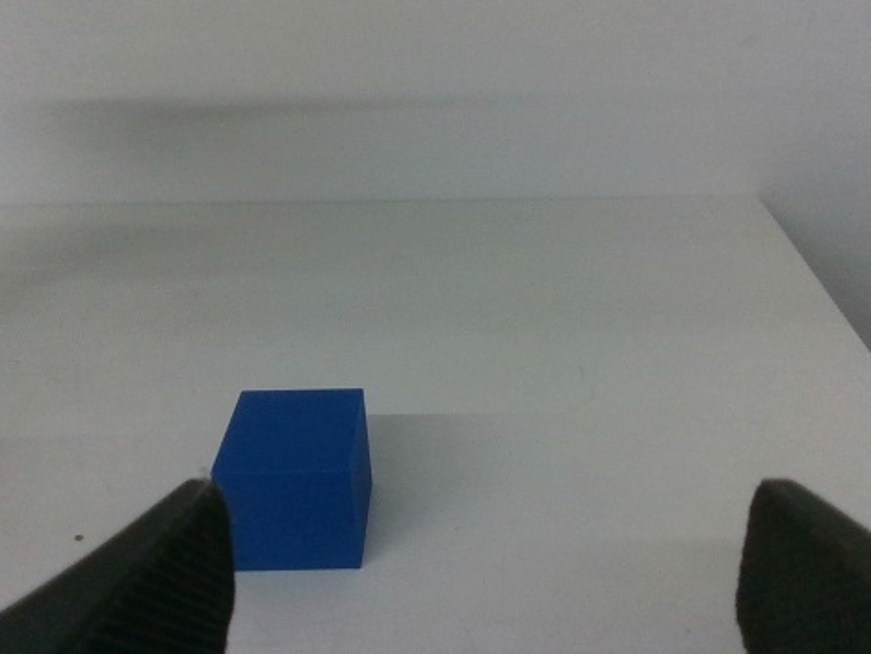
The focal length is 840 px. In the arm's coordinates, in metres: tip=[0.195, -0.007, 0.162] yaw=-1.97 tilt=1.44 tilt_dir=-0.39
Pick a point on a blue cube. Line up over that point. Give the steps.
Blue cube: at (294, 478)
Spot straight below the gripper: below the picture
Error right in the picture: about -0.061 m
Error up in the picture: about 0.139 m
Picture right, in the arm's axes = (cos(yaw), sin(yaw)) = (cos(-1.97), sin(-1.97)) = (-0.389, -0.921)
Picture up, in the arm's axes = (-sin(yaw), cos(yaw)) = (0.921, -0.389)
Move = error right * picture right + error up * picture up = -0.061 * (-0.389, -0.921) + 0.139 * (0.921, -0.389) = (0.152, 0.002) m
Goal = tip + move = (0.195, -0.007) + (0.152, 0.002) = (0.347, -0.005) m
Length of the move = sqrt(0.152^2 + 0.002^2) = 0.152 m
Lined up already (within 0.02 m)? 0.152 >= 0.02, so no
